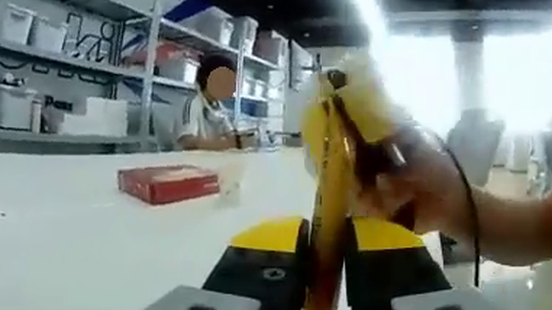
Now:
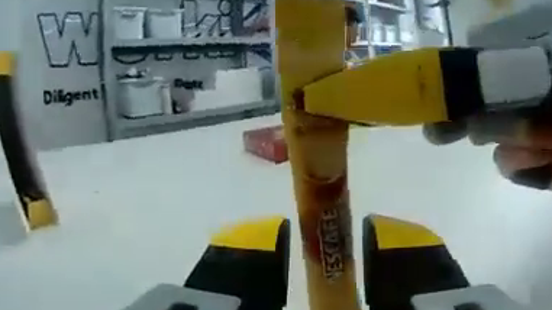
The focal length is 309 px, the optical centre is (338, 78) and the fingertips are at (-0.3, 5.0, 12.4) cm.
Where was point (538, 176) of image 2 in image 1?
[400, 215]
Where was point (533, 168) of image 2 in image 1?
[400, 208]
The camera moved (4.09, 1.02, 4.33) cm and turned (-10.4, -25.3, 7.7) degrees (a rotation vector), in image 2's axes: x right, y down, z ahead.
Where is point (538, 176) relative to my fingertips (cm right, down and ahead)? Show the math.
Match in image 1: (400, 215)
Lens distortion: too large to triangulate
Depth ≈ 15.9 cm
Right of the camera ≈ 12.7 cm
Down from the camera ≈ 6.2 cm
Offset = (right, down, depth) − fingertips = (12.7, 6.2, 15.9) − (-0.3, 5.0, 12.4) = (13.0, 1.2, 3.5) cm
Between the fingers? no
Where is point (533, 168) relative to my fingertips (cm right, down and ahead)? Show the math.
Match in image 1: (400, 208)
Lens distortion: too large to triangulate
Depth ≈ 16.1 cm
Right of the camera ≈ 12.4 cm
Down from the camera ≈ 5.7 cm
Offset = (right, down, depth) − fingertips = (12.4, 5.7, 16.1) − (-0.3, 5.0, 12.4) = (12.7, 0.7, 3.7) cm
Between the fingers? no
